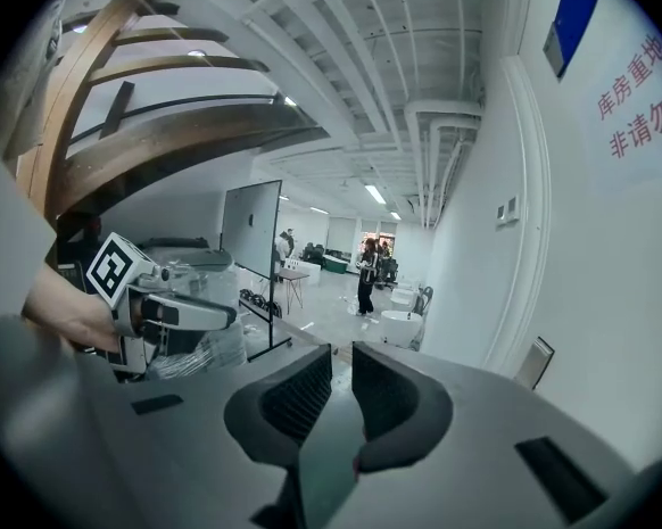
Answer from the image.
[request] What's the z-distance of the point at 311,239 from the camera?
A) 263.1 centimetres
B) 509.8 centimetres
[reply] B
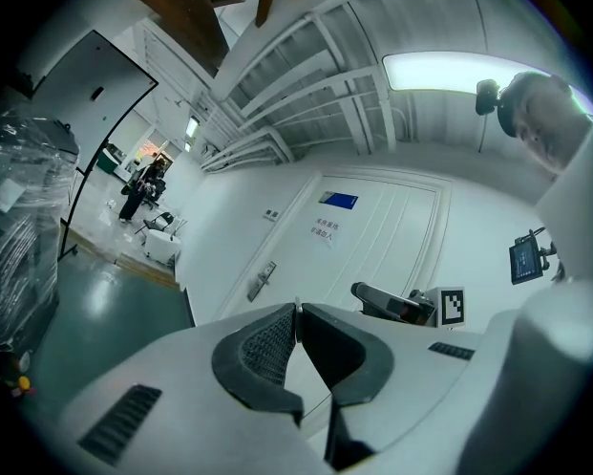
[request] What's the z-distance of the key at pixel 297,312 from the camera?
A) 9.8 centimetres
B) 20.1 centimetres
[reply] A
